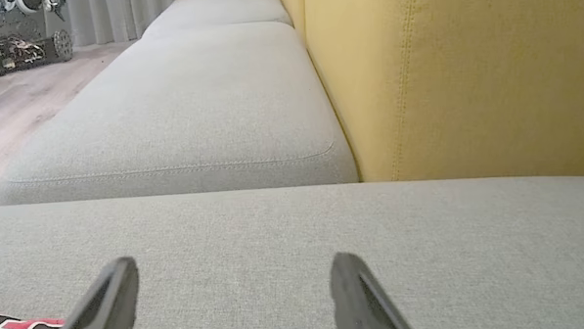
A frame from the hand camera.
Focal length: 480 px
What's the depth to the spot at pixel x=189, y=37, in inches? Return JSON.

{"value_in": 55.5}

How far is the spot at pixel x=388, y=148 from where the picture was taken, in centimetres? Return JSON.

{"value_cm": 67.5}

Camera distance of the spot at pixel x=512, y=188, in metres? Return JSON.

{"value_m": 0.511}

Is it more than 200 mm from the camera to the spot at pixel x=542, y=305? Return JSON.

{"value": true}

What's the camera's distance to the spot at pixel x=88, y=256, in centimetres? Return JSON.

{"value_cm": 39.7}

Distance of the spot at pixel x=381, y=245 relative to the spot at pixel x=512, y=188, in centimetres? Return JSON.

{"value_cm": 18.8}

